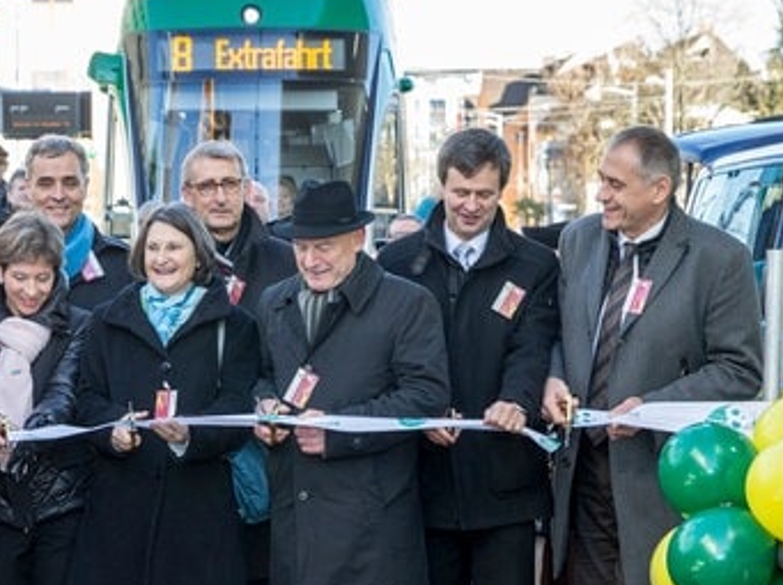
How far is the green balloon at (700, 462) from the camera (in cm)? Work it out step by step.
Edges: (657, 461), (752, 461)
Physical span ~ 27.2 cm
Apparent span = 752 - 657 = 95 px
Focal length ~ 1520 px
Depth = focal length * physical span / apparent span = 1520 * 27.2 / 95 = 435.2 cm
